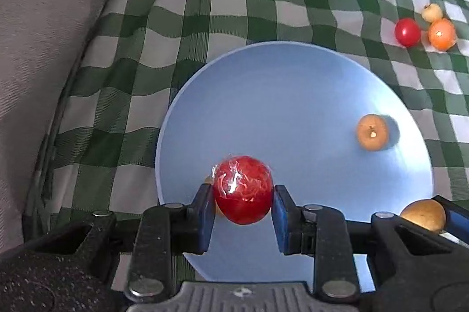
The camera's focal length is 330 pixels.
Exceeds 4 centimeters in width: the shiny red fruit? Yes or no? No.
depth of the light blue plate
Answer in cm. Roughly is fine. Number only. 24
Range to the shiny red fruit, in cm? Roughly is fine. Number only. 13
